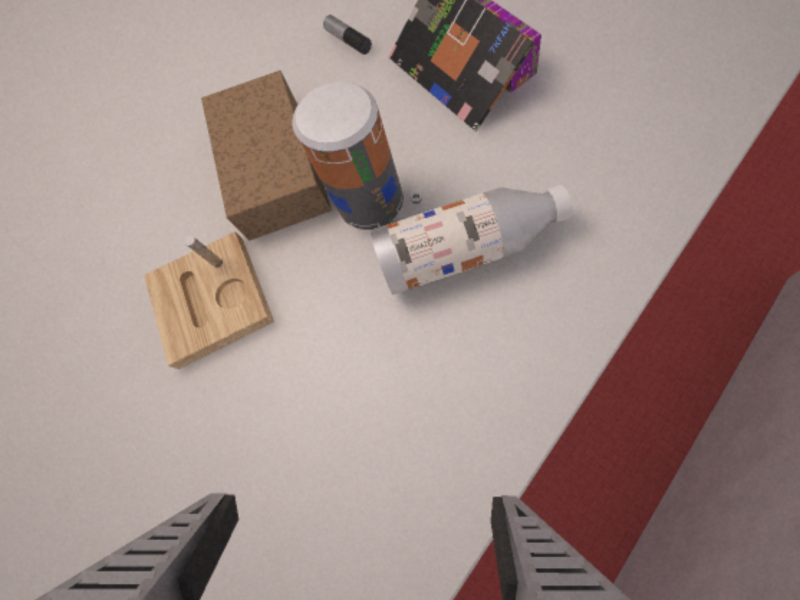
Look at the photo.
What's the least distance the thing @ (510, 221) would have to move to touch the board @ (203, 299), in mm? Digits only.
112
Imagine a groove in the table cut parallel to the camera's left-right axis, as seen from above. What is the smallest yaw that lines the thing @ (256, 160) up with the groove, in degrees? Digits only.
72
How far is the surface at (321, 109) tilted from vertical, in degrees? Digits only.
90
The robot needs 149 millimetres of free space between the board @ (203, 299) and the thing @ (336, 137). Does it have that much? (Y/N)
N.
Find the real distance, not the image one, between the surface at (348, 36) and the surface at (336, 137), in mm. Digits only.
266
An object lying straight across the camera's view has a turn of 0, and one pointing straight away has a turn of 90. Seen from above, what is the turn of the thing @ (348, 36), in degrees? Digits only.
45
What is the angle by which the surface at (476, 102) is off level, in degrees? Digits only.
38
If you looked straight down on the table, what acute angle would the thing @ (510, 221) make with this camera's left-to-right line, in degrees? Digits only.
16
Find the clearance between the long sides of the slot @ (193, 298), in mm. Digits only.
14
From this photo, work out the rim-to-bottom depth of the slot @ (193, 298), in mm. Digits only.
9
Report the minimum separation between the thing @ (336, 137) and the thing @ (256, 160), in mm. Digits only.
7
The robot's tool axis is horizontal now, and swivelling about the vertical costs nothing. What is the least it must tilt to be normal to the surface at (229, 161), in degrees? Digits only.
90
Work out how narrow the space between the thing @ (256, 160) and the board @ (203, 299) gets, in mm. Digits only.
6
